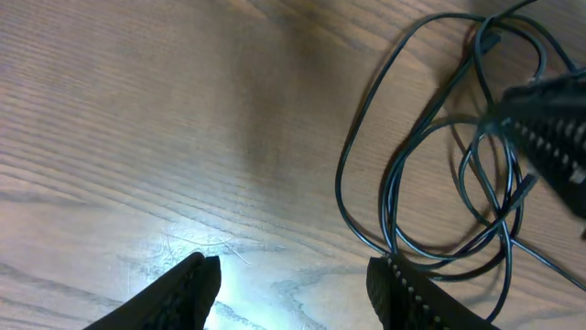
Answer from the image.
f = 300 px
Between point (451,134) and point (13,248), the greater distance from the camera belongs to point (451,134).
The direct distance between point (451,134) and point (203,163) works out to 22.2 centimetres.
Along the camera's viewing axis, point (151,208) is 23.2 centimetres out.
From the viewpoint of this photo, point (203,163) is 23.9 centimetres away.
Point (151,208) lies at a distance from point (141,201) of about 1.0 centimetres.
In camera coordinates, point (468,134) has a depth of 27.5 centimetres.
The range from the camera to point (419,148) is 26.8 centimetres.
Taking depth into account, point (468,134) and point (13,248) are 38.5 centimetres apart.
